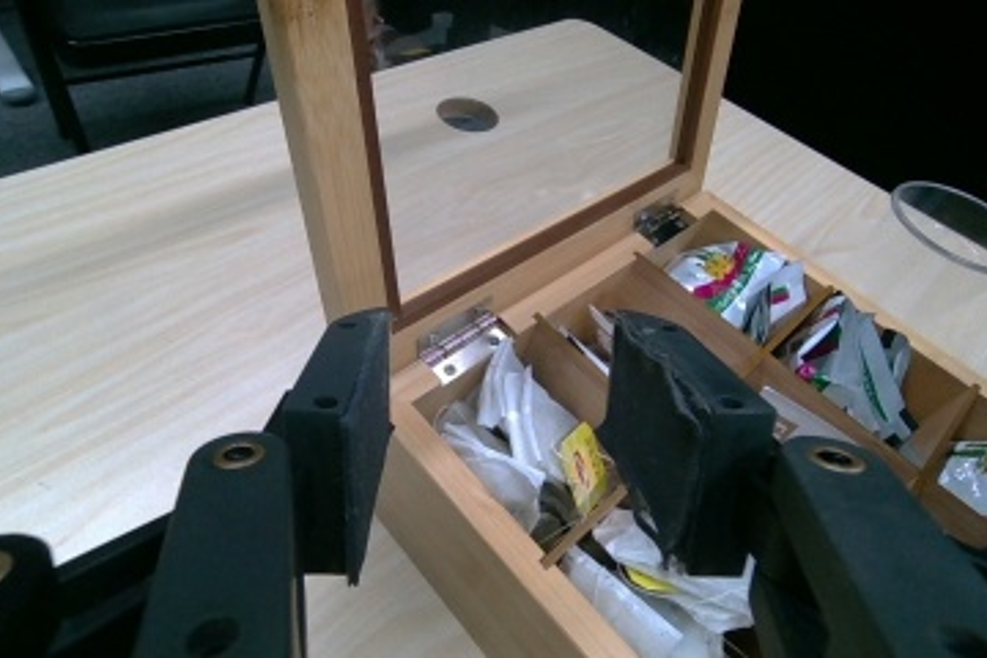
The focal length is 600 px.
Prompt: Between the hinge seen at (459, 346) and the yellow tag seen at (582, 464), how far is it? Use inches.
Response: Looks like 2.5 in.

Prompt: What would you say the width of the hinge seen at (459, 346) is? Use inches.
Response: About 0.7 in.

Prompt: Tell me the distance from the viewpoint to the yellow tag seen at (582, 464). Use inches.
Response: About 8.6 in from the camera.

